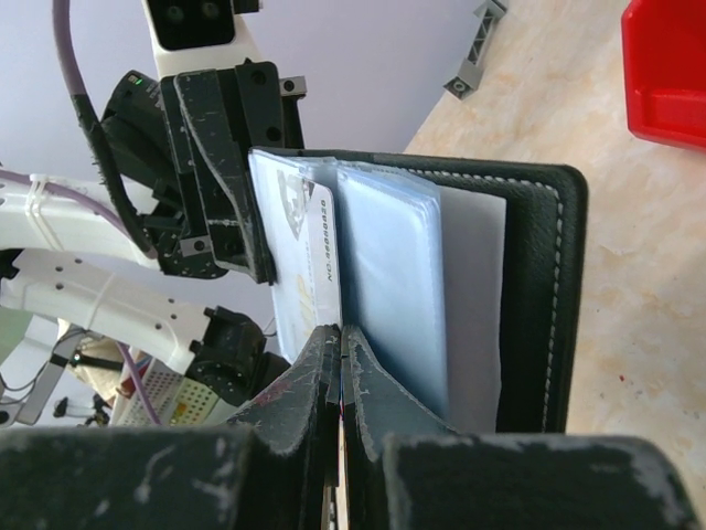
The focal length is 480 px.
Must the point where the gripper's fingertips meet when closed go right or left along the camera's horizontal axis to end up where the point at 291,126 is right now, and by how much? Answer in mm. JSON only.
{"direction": "left", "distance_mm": 32}

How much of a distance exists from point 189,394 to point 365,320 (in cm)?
90.8

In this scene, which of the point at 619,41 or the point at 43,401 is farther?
the point at 43,401

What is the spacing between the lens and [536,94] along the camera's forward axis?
44.7 centimetres

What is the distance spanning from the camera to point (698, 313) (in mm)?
222

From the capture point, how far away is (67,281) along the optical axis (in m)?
0.473

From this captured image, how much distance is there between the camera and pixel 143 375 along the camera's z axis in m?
0.901

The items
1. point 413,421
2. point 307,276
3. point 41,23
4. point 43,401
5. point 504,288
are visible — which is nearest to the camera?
point 413,421

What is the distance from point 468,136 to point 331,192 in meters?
0.447

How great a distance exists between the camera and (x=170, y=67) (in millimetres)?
253

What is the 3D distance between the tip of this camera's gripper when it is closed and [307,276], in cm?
2.2

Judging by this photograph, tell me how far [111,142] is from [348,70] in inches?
17.89

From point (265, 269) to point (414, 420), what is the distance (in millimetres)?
131

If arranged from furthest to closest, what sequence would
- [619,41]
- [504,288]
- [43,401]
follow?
[43,401] > [619,41] > [504,288]

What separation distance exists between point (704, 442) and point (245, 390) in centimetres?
43.1

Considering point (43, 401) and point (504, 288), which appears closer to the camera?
point (504, 288)

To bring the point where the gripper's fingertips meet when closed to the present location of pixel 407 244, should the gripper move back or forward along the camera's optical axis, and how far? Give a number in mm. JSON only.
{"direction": "back", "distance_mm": 48}

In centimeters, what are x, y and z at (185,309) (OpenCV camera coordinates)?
(-18.4, 4.9, 52.6)

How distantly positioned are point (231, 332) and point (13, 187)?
0.246 metres

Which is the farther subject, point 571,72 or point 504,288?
point 571,72

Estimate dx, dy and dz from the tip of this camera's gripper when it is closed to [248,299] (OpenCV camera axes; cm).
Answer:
(-18.8, 4.2, 72.9)

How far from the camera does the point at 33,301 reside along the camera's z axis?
1.527 ft

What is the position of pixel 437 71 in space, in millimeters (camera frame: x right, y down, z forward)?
(124, -284, 700)

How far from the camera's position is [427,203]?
92 mm

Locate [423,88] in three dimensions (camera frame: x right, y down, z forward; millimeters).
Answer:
(104, -262, 711)

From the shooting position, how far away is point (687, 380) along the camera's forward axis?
0.212 m

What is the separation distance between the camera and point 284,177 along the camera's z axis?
0.159 m
